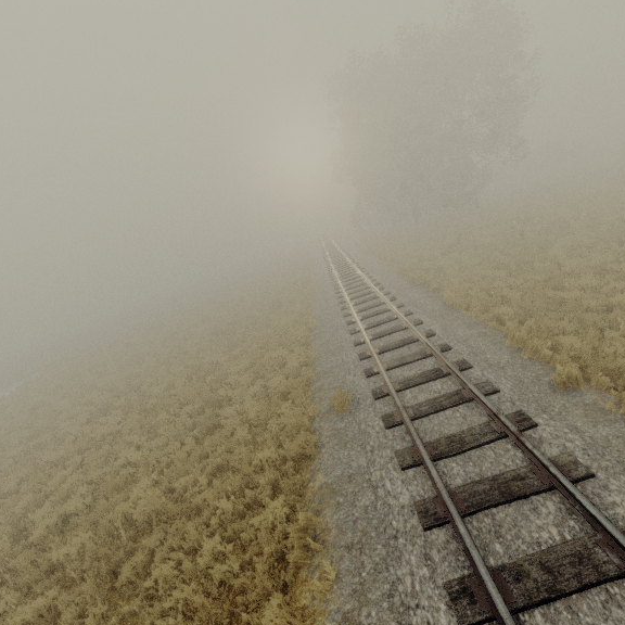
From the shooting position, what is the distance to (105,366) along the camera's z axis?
25.2m

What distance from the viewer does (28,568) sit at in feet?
25.0

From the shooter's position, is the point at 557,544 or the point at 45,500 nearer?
the point at 557,544

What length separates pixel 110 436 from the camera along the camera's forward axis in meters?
13.1

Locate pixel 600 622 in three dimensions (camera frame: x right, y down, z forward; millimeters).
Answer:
(2855, 3065, 3364)

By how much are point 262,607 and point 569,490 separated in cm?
460

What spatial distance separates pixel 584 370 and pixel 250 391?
9538 mm

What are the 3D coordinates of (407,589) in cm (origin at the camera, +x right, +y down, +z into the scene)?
(121, 350, 438)

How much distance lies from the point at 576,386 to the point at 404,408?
132 inches

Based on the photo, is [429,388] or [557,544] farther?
[429,388]

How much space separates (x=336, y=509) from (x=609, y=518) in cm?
383

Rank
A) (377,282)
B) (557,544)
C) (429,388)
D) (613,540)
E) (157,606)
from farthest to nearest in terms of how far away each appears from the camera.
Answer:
(377,282) > (429,388) > (157,606) > (557,544) > (613,540)

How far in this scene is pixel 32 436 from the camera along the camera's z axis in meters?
16.8

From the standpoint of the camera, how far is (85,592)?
20.9ft

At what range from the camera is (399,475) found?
600 centimetres

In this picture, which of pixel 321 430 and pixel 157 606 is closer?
pixel 157 606

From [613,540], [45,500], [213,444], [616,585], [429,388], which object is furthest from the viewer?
[45,500]

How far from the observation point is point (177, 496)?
27.9 ft

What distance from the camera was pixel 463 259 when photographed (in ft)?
61.5
